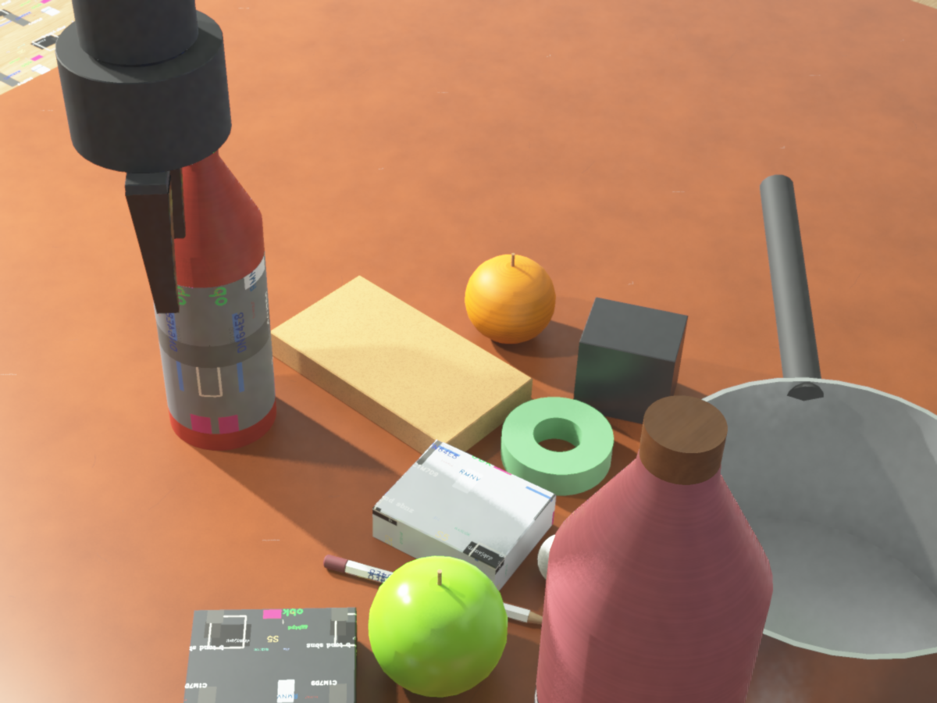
<question>What width must the gripper clear to close on the block at 628,358?</question>
<answer>Just about 6.6 centimeters.</answer>
<question>Could you estimate how far the block at 628,358 is from the camera?</question>
<answer>Approximately 94.6 centimeters.</answer>
